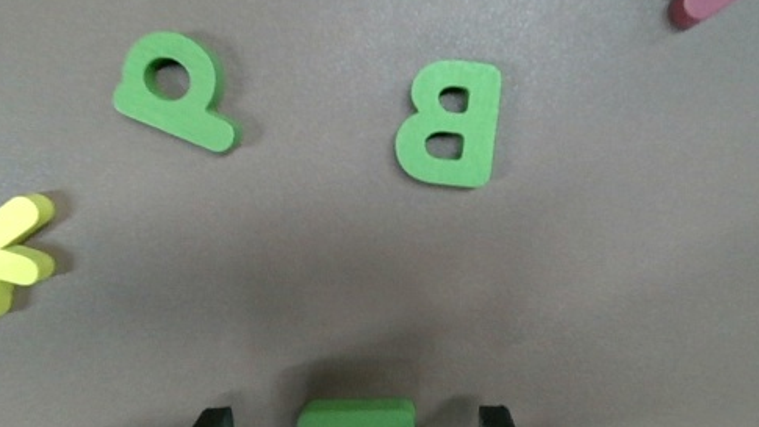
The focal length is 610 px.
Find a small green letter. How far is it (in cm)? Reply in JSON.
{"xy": [474, 78], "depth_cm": 14.9}
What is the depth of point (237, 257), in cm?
16.3
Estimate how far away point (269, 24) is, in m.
0.16
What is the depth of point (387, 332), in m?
0.17
